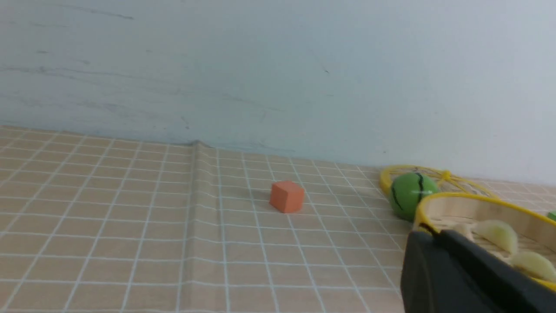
The spot at 195,290 is how far from the spot at 61,188? In centimeters, please.
approximately 25.5 cm
From where this photo was taken, how far away is the spot at 195,290? In centimeters, please.
approximately 39.1 cm
From this vantage point, how far off is the spot at 330,108? In centimeters, please.
approximately 75.9 cm
whats closer to the camera the spot at 61,188 or the spot at 4,64
the spot at 61,188
In three-dimensional space, how far apart are the spot at 4,64 and the spot at 314,138? In centimeters, please.
approximately 54.3 cm
how far away is the spot at 314,138 from the camera in this shot
In centimeters, please.
approximately 77.9 cm
Report the point-to-point distance between the spot at 435,53 and the spot at 267,88. In centimeters, please.
approximately 32.7 cm
